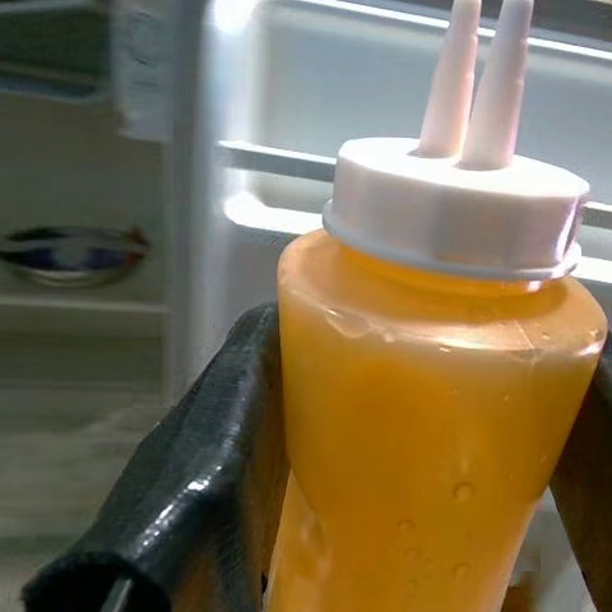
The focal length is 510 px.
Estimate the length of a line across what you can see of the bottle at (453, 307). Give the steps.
Real size ≈ 4.5 cm
Endpoints: (279, 301), (602, 313)
Size in pixels = √((602 − 279)² + (313 − 301)²) = 323 px
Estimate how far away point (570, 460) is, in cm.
8.0
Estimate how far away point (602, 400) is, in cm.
6.9
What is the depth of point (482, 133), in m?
0.06
